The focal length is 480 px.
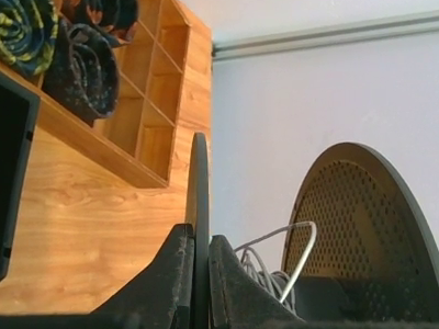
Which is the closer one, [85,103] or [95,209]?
[85,103]

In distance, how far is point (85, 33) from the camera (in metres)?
0.455

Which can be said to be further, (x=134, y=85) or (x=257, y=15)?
(x=257, y=15)

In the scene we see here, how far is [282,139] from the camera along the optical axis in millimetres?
936

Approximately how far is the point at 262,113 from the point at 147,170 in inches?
16.77

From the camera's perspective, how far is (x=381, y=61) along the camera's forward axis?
88.6 centimetres

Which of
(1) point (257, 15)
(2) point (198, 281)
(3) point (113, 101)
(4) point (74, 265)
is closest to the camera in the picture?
(2) point (198, 281)

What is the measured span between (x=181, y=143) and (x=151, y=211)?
151 mm

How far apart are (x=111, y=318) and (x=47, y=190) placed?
480 mm

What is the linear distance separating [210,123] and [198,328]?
81.3cm

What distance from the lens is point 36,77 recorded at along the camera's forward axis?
41.3cm

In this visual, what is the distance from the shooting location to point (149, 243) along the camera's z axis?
67.3 centimetres

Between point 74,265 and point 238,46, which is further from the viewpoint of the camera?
point 238,46

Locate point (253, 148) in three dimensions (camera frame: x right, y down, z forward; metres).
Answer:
(0.066, -0.031, 0.956)

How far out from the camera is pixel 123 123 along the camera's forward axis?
580mm

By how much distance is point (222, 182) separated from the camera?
970mm

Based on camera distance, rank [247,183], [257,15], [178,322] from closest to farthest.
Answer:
[178,322] < [257,15] < [247,183]

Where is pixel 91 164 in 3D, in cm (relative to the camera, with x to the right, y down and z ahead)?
(-15.1, 0.1, 55.5)

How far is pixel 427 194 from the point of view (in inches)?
32.45

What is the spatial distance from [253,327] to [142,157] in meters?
0.591

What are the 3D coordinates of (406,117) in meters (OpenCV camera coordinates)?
(0.332, -0.084, 0.856)

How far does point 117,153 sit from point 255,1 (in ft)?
1.402

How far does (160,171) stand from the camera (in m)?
0.638
